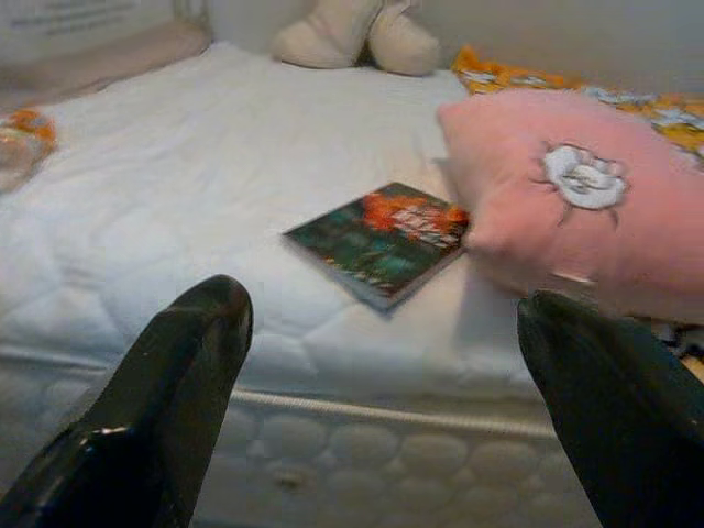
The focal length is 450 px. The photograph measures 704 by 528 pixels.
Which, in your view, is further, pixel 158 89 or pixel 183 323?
pixel 158 89

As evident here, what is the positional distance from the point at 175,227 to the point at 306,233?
0.142 meters

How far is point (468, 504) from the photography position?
0.449m

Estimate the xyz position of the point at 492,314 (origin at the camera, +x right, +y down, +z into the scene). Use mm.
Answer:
(130, 50, 411)

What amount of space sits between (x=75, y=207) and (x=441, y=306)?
1.336ft

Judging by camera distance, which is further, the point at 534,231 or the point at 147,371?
the point at 534,231

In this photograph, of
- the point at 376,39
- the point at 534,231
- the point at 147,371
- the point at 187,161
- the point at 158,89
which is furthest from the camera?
the point at 376,39

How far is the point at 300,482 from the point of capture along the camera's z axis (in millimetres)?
455

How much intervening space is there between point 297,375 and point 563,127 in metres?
0.347

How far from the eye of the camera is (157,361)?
65 mm

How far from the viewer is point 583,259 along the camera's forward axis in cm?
34.1

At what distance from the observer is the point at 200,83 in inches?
36.98

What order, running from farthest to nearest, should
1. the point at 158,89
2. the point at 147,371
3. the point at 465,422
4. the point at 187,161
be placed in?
the point at 158,89, the point at 187,161, the point at 465,422, the point at 147,371

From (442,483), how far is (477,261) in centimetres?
23.3

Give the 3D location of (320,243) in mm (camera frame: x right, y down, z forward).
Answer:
(-32, -17, 454)

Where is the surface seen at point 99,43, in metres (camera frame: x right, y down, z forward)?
(-0.514, -0.441, 0.899)

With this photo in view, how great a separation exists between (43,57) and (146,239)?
1.942 ft

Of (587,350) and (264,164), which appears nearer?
(587,350)

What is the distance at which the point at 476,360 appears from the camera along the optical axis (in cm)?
39.3

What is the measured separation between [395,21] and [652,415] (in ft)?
4.196

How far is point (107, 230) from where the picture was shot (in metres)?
0.461

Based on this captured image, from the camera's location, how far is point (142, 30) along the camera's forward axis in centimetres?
102.1

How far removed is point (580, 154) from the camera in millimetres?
394
